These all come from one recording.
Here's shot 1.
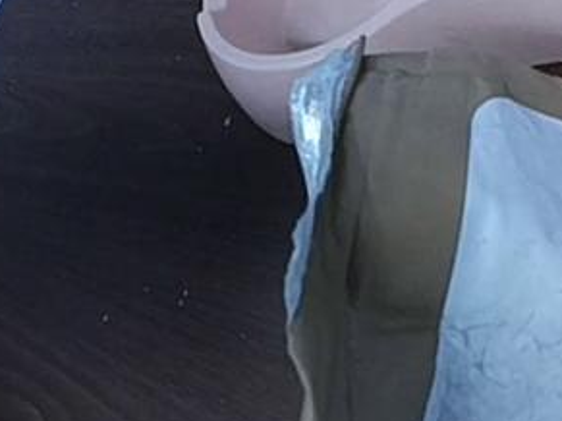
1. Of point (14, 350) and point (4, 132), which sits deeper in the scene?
point (4, 132)
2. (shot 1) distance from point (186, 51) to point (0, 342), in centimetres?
22.3
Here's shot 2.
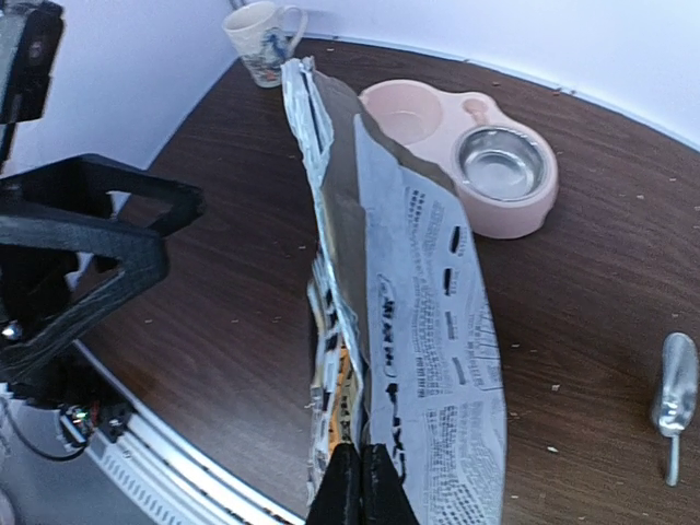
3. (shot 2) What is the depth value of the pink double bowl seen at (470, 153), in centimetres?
44.8
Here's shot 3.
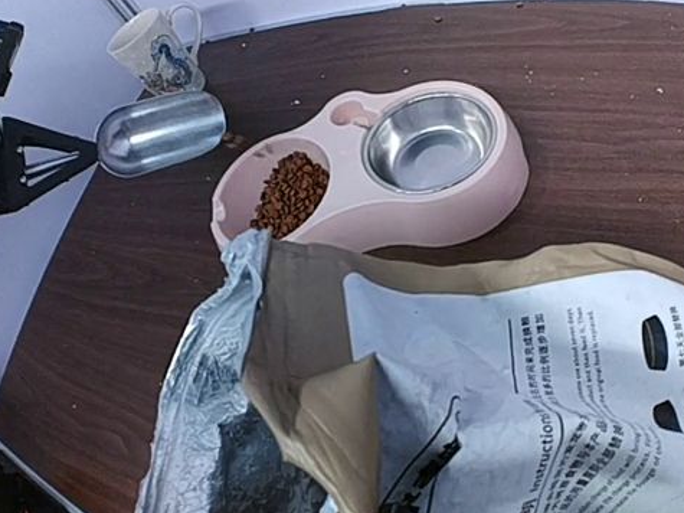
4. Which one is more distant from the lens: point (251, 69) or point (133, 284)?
point (251, 69)
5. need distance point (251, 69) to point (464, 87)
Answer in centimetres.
36.2
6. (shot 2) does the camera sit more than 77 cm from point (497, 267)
no
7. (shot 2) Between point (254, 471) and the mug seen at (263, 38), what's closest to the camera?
point (254, 471)
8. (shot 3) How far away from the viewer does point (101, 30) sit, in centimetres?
73.7
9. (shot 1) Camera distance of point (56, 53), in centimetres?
48.4
